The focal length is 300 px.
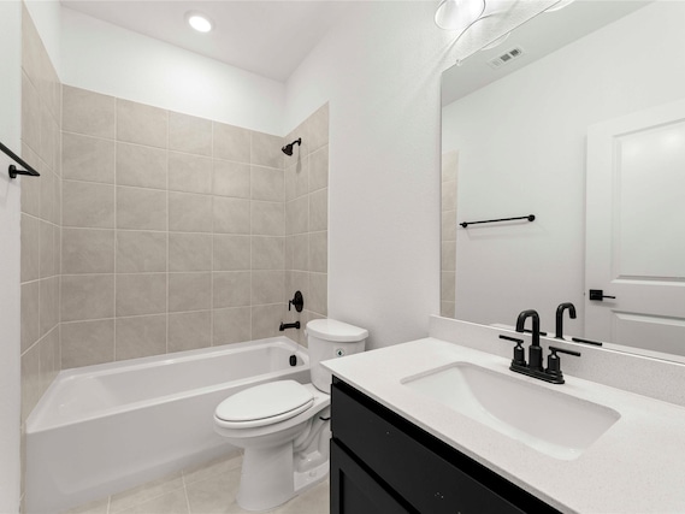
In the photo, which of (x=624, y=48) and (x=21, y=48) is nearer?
(x=624, y=48)

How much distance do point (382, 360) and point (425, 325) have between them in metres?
0.42

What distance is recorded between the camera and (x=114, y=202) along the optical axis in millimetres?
1988

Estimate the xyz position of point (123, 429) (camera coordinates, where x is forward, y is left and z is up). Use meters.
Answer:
(1.50, 1.04, -0.83)

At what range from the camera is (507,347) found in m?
0.97

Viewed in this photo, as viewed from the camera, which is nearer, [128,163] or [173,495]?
[173,495]

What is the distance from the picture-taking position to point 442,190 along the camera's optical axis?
123cm

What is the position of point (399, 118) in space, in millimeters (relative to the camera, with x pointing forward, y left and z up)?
(1439, -279, 667)

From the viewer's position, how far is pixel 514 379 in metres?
0.82

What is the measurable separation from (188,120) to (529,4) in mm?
2107

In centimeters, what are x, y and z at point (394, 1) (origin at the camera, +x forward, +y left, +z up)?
(144, -26, 123)

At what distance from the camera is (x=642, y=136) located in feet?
2.38

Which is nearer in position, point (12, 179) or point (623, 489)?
point (623, 489)

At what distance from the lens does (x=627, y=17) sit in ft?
2.47

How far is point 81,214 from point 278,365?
1624 mm

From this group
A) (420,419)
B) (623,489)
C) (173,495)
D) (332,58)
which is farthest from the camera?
(332,58)

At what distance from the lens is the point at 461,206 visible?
1.17m

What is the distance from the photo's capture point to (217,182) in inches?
90.6

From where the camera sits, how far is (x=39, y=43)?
1485 mm

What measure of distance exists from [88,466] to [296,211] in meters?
1.83

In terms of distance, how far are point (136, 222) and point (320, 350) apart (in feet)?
4.92

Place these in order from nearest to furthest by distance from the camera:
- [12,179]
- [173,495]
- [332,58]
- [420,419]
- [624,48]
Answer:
[420,419] < [624,48] < [12,179] < [173,495] < [332,58]

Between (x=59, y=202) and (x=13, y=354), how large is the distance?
102 centimetres
